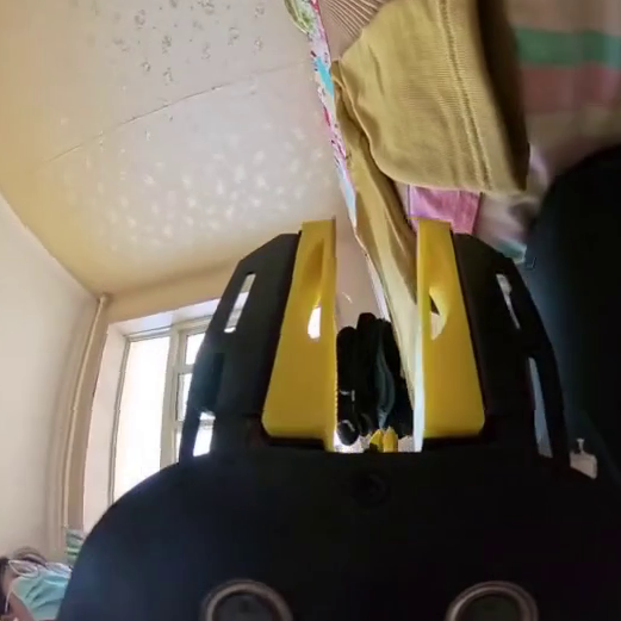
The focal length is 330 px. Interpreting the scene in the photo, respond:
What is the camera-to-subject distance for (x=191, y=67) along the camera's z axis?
1547mm

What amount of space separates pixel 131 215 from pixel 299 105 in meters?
1.594

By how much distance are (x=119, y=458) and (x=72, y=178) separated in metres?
2.443

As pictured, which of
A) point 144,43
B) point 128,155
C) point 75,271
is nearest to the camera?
point 144,43

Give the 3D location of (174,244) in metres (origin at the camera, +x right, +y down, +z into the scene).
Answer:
(-1.196, -0.520, 2.781)

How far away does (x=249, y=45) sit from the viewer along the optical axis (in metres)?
1.486

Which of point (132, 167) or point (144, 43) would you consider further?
point (132, 167)

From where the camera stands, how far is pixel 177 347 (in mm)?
3159

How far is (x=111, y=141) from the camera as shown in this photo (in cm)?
186.8

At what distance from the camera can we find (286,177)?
2359 millimetres

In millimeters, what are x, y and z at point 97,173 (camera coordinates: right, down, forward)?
(-1600, -887, 2058)

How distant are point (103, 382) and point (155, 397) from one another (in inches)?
21.54

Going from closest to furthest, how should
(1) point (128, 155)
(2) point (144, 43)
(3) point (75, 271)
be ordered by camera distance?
(2) point (144, 43) → (1) point (128, 155) → (3) point (75, 271)

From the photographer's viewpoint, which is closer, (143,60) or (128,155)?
(143,60)

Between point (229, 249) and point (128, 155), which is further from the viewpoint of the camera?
point (229, 249)

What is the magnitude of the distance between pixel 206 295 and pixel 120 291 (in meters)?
1.043

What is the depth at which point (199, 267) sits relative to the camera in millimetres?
3071

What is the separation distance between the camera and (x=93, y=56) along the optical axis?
53.47 inches

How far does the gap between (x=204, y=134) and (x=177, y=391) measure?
2.178 metres

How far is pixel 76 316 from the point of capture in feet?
10.316

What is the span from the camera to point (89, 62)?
4.538ft

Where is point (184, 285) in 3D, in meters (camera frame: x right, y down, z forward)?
(-1.221, -0.201, 3.146)

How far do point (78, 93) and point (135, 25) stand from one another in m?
0.596
